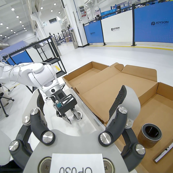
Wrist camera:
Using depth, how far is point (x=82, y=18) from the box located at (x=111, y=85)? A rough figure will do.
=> ~5.0 meters.
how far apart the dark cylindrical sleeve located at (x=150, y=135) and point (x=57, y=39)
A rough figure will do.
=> ~6.3 meters.
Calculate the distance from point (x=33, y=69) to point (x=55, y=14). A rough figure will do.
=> ~6.6 meters.
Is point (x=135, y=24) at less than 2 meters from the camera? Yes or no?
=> No.
